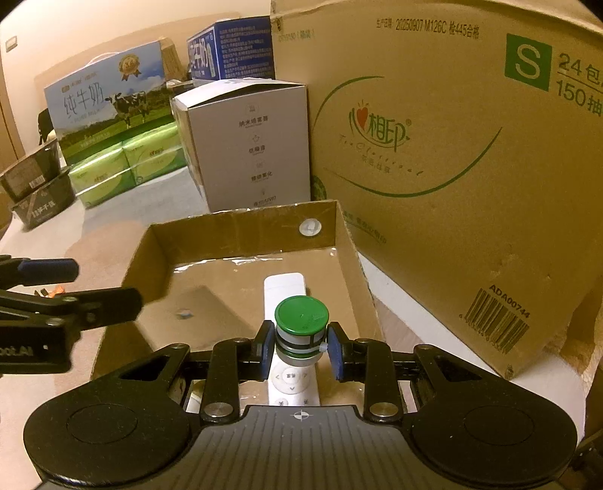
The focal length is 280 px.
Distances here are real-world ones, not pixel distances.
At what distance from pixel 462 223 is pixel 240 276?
0.228 metres

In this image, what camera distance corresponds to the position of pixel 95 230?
0.404 metres

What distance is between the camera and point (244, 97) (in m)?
0.242

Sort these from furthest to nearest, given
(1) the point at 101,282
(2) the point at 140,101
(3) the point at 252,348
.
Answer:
(2) the point at 140,101
(1) the point at 101,282
(3) the point at 252,348

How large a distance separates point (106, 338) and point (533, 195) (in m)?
0.319

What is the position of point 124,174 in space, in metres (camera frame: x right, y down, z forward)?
(-0.366, -0.178, 0.478)

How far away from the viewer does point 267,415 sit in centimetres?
5.6

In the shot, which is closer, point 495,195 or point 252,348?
point 252,348

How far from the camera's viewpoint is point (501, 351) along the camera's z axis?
0.189 metres

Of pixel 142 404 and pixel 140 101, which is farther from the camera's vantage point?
pixel 140 101

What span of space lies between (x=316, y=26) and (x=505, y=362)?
358 millimetres

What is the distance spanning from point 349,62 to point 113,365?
326 mm

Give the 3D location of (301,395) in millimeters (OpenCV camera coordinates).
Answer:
(0, 100, 193)

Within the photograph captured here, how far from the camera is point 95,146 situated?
450 mm

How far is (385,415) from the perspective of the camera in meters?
0.055

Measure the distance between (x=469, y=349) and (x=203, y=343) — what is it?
0.252m

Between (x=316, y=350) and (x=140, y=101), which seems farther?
(x=140, y=101)

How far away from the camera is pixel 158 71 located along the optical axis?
434 mm

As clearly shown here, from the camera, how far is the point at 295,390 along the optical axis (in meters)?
0.195

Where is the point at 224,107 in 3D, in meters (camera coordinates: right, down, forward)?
(-0.076, -0.150, 0.239)

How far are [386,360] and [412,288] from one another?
8.00 inches

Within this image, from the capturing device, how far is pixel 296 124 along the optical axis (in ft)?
0.949

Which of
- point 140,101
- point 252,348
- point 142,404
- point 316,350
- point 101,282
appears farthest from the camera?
point 140,101
